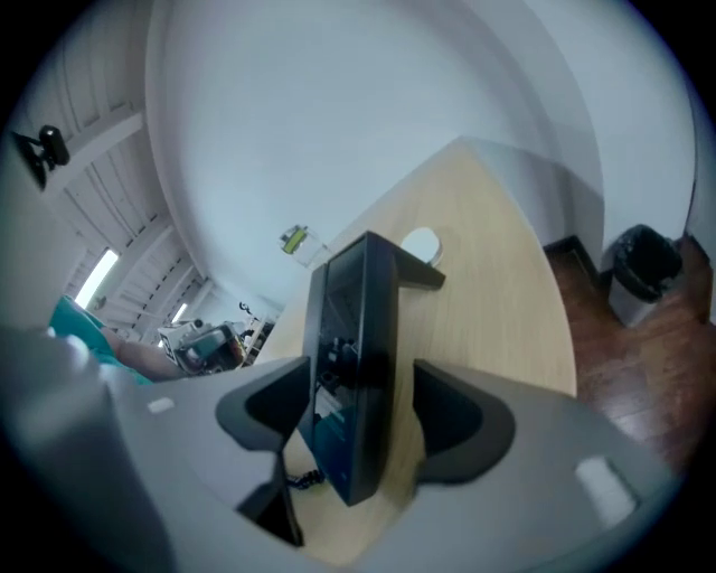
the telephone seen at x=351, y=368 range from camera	84mm
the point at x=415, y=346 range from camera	142mm
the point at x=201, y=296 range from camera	3223mm
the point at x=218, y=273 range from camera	2534mm
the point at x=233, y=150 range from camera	662mm
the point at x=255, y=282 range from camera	2052mm
